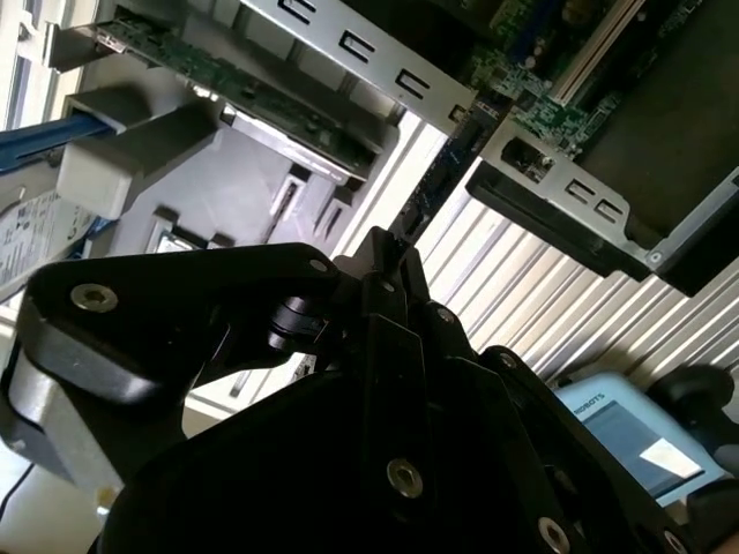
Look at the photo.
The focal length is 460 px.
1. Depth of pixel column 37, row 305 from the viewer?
Estimated at 66 mm.
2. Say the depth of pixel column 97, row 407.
67 mm or so.
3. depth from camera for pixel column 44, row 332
Depth: 66 mm.
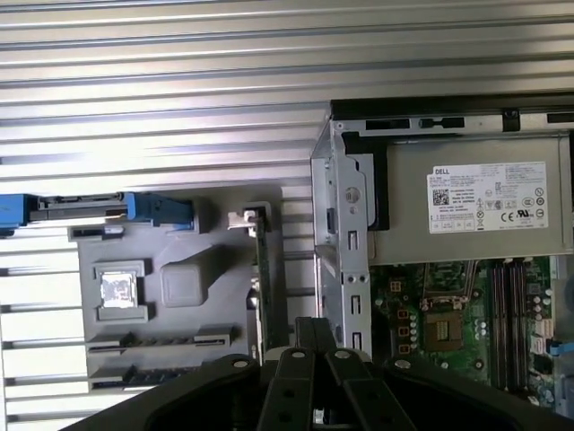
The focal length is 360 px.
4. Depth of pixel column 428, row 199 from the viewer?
Estimated at 224 mm.
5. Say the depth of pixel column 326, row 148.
306 mm or so.
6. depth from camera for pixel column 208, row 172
Depth: 378 mm.
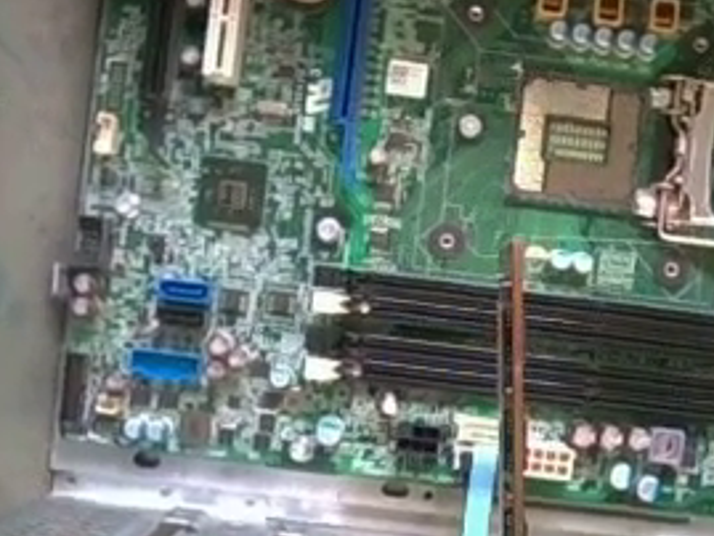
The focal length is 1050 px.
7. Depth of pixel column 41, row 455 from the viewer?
Estimated at 347 mm.
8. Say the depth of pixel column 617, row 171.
343 mm or so.
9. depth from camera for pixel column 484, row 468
Depth: 327 mm.
